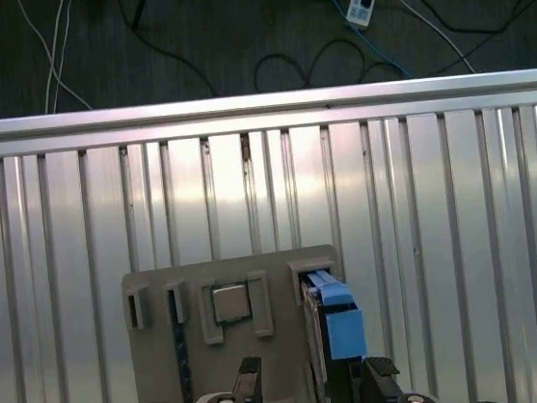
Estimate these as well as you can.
Which direction, left or right in the image, do you nudge the small square chip seen at (230, 304) to move it nearer the disk?
a. right b. left
a.
Suppose the small square chip seen at (230, 304) and the disk switched positions. On which side of the small square chip seen at (230, 304) would the disk then be, right or left?
a. right b. left
b.
Would it be accurate to say the disk is farther from the camera than the small square chip seen at (230, 304)?
a. no b. yes
a.
